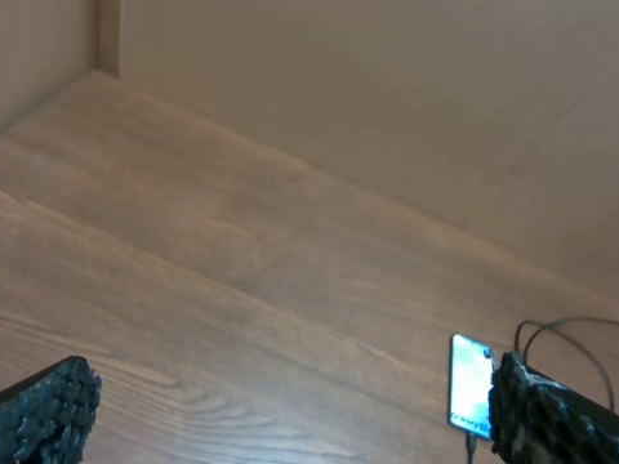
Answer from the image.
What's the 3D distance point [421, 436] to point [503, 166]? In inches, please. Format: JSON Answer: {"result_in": 20.5}
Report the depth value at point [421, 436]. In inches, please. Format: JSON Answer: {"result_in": 23.4}
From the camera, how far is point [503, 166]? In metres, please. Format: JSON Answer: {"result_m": 0.819}
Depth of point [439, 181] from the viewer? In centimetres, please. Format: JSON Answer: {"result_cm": 87.3}
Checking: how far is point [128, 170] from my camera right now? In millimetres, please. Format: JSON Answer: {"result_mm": 729}
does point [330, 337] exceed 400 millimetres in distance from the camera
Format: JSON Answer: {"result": true}
